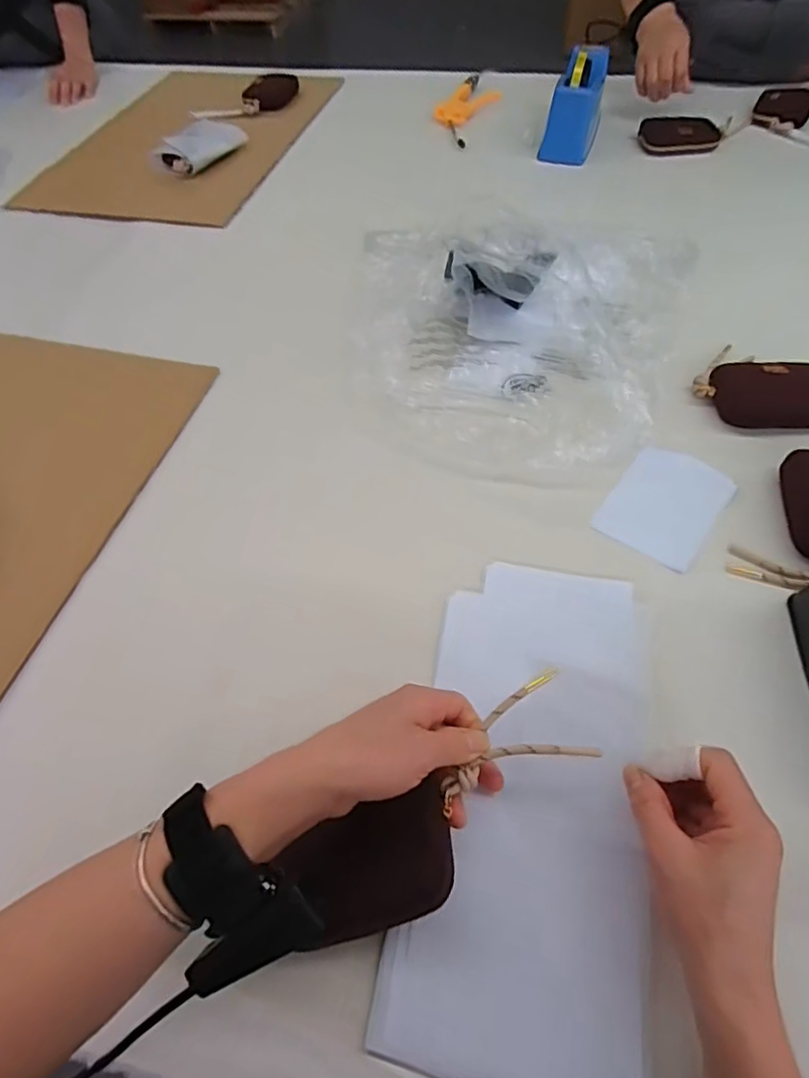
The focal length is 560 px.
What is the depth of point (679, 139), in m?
0.847
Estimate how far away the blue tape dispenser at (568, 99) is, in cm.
85.7
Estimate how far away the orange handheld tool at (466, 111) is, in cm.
94.8
